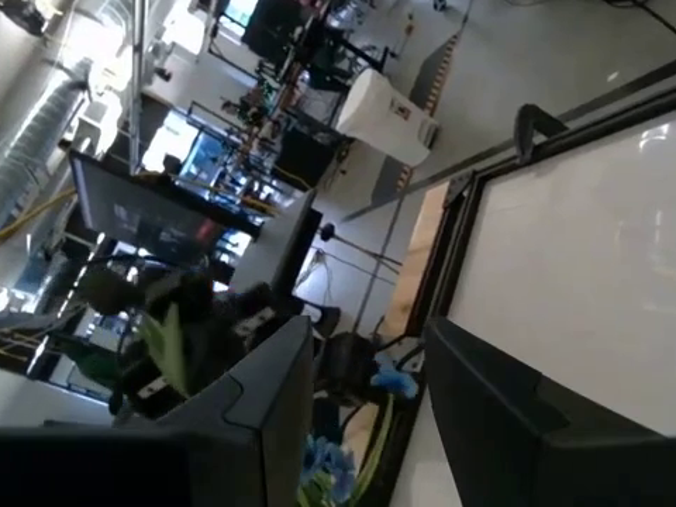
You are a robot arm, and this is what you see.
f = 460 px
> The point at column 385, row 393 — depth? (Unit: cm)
65.3cm.
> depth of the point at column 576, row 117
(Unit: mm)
1961mm.
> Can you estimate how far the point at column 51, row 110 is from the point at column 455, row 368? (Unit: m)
5.408m.
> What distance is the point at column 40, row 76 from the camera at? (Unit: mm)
4409mm.
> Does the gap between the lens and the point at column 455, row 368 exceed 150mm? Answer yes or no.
No.
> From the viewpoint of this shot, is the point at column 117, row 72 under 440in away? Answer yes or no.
Yes.
